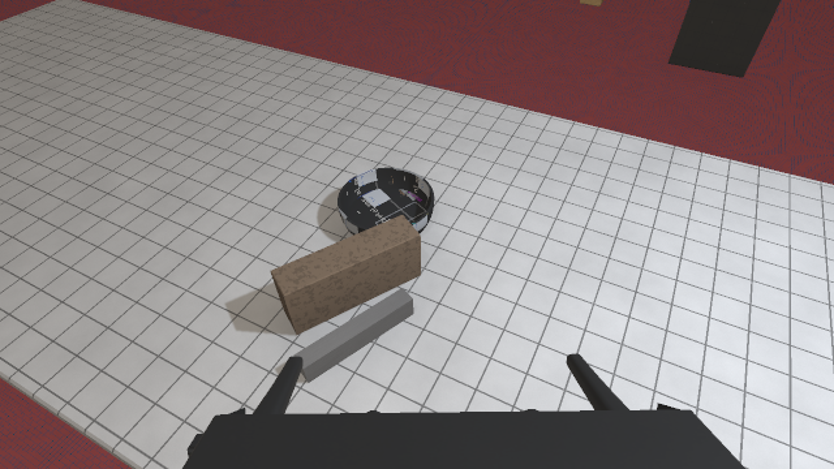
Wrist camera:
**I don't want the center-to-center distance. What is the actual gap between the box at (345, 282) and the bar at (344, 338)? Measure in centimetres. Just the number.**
1.7

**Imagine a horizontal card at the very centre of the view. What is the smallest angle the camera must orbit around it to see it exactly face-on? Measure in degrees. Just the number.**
45

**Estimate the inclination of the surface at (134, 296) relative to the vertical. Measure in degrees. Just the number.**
90

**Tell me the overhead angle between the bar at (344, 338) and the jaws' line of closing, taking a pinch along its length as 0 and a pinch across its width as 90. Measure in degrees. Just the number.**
37

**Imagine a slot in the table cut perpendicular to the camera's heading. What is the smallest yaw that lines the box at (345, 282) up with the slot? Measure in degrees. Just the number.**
31

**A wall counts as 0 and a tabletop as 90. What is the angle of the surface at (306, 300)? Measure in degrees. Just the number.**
0

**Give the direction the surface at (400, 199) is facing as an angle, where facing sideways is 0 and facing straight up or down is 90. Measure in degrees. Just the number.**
90

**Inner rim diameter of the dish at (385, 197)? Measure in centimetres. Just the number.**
8.3

